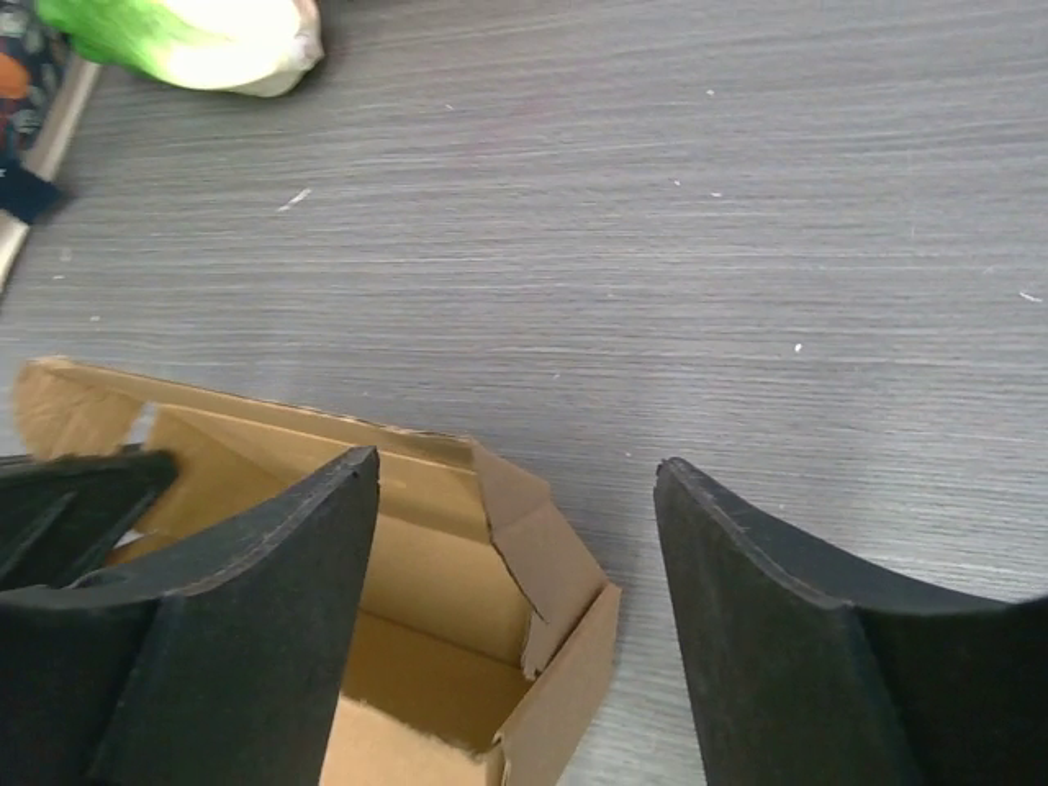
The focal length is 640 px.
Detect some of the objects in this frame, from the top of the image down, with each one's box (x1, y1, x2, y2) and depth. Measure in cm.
green and white vegetable: [38, 0, 323, 97], 37.8 cm
black plastic object: [0, 449, 177, 591], 22.6 cm

